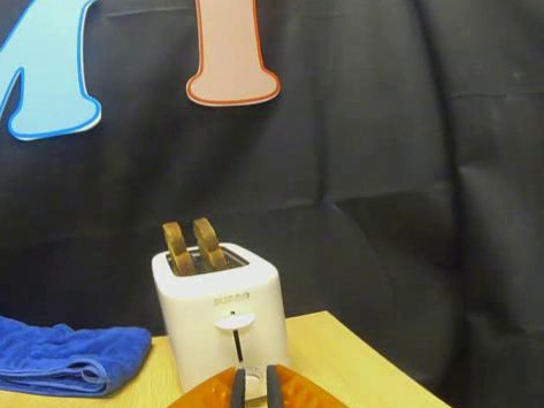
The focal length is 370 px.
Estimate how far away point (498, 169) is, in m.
0.45
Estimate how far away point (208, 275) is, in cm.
37.6
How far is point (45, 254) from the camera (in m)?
0.51
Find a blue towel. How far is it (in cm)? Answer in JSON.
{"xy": [58, 360], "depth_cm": 41.6}
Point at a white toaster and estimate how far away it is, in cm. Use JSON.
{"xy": [221, 302], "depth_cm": 34.3}
